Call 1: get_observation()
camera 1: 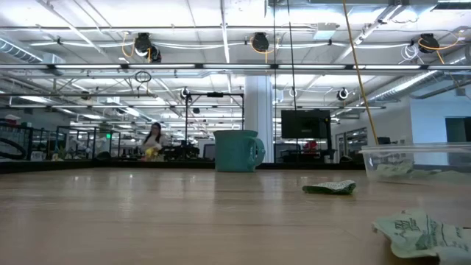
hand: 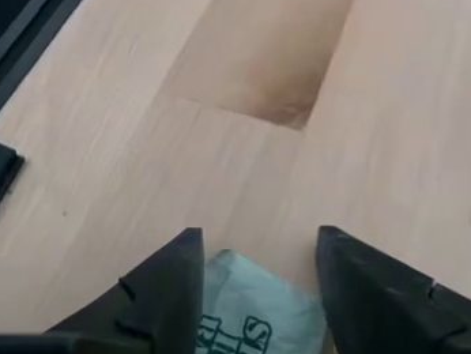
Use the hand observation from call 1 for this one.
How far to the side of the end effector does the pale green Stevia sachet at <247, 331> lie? Left 0.3 cm.
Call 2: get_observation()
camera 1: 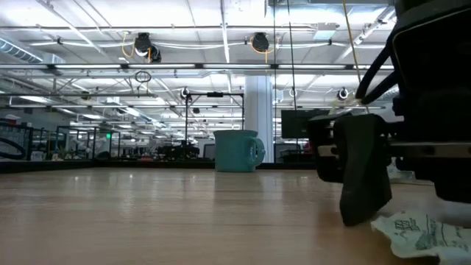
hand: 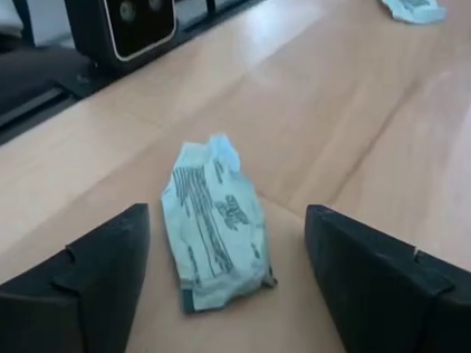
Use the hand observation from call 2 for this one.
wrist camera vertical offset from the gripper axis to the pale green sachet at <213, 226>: Down 0.1 cm.
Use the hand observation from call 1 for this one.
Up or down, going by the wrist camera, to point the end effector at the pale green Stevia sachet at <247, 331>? Down.
